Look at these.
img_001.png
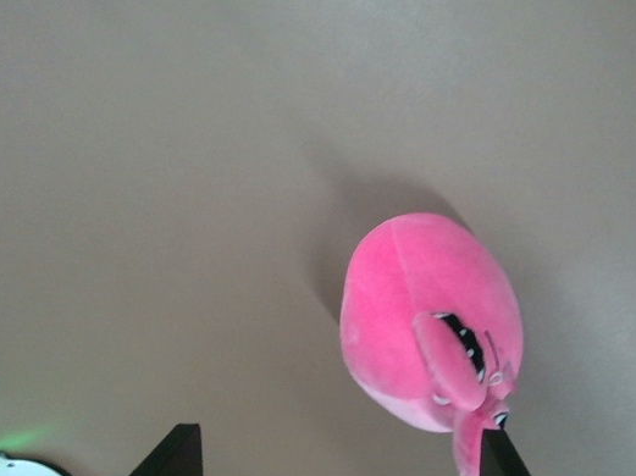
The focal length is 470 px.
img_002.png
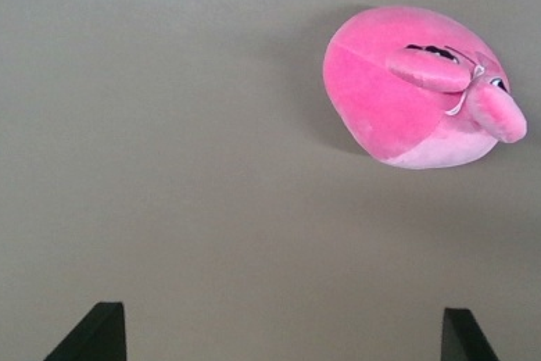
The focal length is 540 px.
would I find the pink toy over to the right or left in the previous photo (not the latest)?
right
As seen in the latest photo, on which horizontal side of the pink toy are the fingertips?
left
